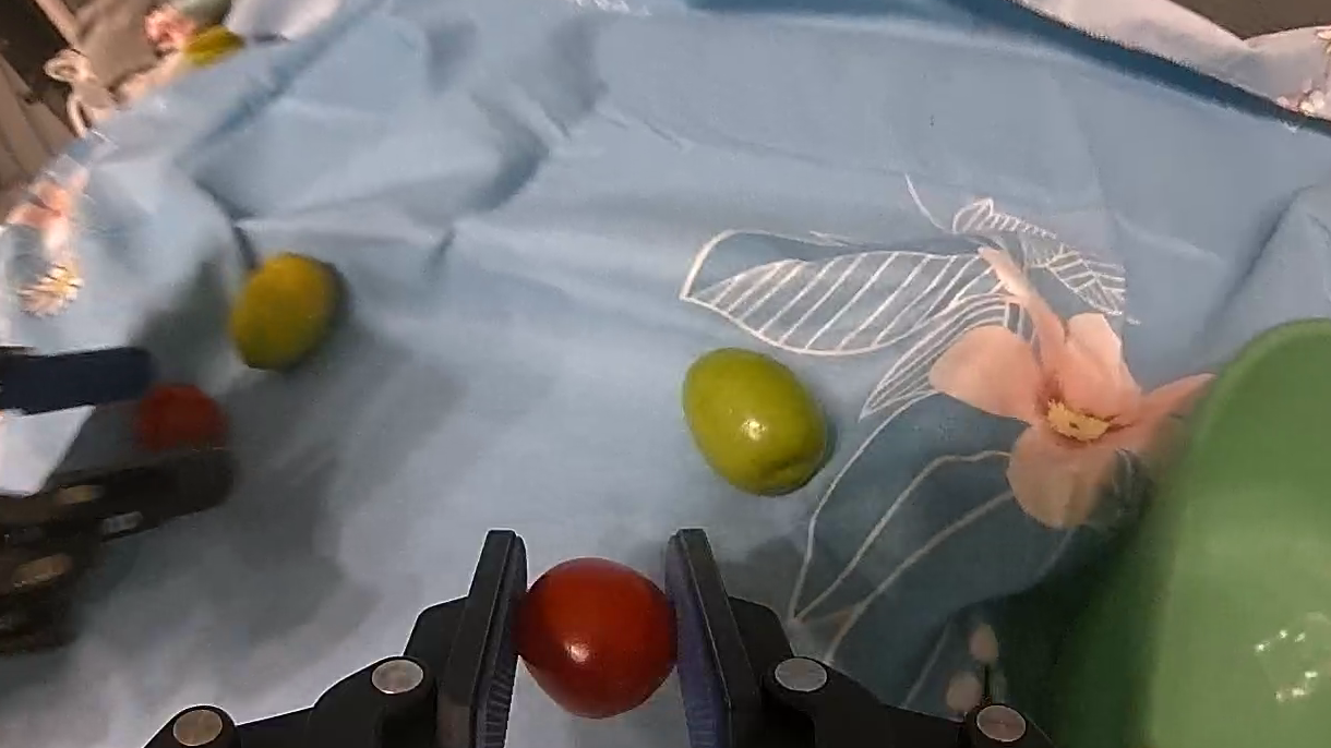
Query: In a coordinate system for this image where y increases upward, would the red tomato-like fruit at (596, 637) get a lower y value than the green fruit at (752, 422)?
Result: Yes.
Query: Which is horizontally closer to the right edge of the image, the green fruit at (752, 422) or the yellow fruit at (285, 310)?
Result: The green fruit.
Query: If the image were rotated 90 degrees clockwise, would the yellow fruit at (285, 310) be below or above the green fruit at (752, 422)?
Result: Above.
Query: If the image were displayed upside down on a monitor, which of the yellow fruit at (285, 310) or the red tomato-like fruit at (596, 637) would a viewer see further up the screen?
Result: The red tomato-like fruit.
